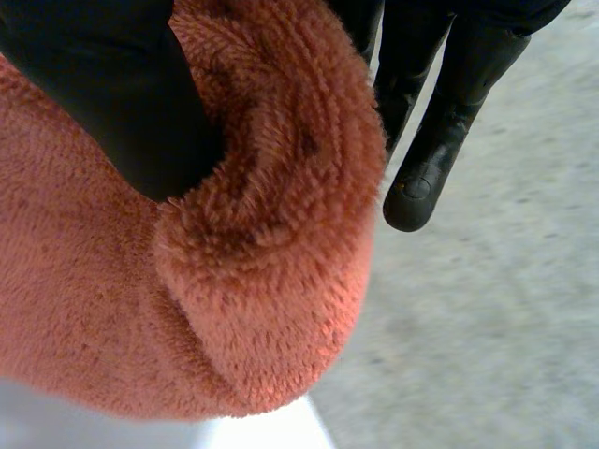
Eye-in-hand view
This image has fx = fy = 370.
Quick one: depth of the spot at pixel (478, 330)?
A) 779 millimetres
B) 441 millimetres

B

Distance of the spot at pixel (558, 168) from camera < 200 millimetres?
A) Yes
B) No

B

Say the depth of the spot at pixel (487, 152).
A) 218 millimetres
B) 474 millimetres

B

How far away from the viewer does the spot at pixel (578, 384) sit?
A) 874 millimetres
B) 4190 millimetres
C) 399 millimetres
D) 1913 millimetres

C

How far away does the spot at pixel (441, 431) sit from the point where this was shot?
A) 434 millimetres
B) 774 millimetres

A

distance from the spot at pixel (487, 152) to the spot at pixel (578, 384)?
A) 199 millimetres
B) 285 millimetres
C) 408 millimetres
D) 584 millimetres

B

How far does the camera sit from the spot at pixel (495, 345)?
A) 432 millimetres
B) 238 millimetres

A

